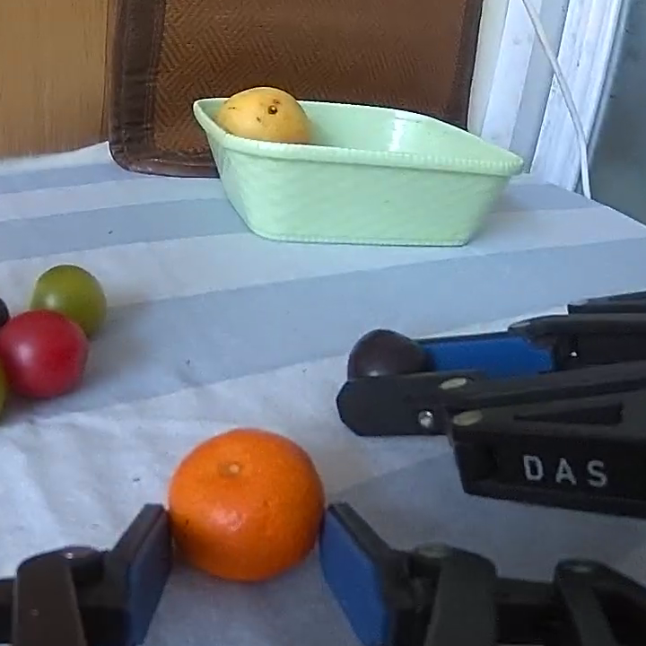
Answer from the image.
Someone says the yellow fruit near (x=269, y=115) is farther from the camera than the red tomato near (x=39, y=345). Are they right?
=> yes
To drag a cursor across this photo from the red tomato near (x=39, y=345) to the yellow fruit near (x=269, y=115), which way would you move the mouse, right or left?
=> right
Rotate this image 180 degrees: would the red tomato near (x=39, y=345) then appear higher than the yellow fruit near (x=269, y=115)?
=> yes
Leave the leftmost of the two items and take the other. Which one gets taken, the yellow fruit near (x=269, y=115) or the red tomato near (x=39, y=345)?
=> the yellow fruit
